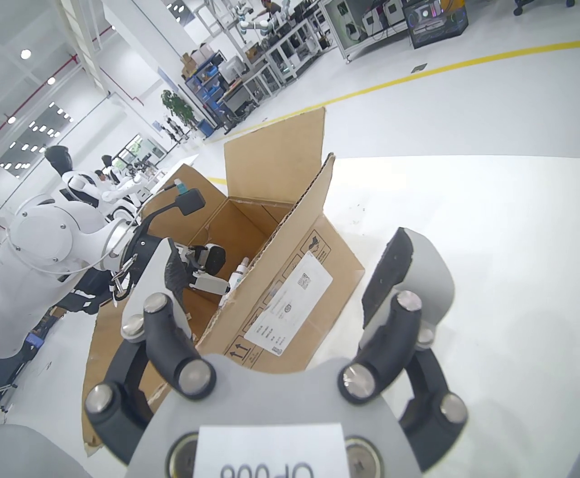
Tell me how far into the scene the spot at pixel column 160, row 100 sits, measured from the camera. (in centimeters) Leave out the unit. 616.8
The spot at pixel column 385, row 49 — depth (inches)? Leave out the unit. 100.1
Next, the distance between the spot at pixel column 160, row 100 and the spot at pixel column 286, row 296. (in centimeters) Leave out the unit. 792.8
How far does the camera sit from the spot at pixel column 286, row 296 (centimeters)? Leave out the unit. 26.6
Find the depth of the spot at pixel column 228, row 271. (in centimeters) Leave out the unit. 46.7
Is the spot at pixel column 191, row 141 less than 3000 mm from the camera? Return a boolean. false
